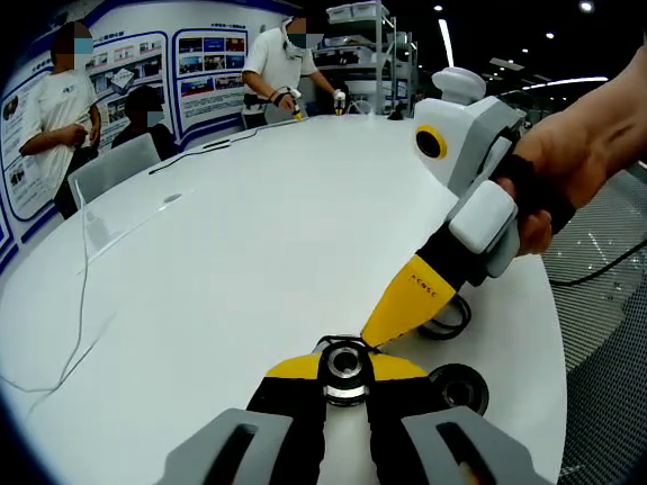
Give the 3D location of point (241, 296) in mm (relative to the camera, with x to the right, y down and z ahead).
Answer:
(-71, 46, 193)

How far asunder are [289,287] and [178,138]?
2.426m

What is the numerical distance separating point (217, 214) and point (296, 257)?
6.68 inches

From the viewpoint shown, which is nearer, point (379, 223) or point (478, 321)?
point (478, 321)

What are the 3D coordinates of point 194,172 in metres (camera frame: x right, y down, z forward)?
(-0.351, -0.186, 0.552)

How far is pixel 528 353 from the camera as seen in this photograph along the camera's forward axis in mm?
114

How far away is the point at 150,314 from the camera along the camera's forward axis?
0.173 meters

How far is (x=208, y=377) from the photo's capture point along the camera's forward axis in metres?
0.130

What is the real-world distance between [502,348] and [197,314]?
24.5cm

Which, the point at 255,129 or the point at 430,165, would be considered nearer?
the point at 430,165

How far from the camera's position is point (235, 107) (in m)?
2.287

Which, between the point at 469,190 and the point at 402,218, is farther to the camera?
the point at 402,218

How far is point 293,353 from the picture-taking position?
0.482ft

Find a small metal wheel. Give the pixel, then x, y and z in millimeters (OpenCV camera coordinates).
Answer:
(346,364), at (12, 70, 124)

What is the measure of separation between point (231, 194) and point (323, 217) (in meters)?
0.195

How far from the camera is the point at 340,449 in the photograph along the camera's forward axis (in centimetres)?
9.2

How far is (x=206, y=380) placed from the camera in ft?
0.417

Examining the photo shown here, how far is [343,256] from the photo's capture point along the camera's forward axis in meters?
0.231
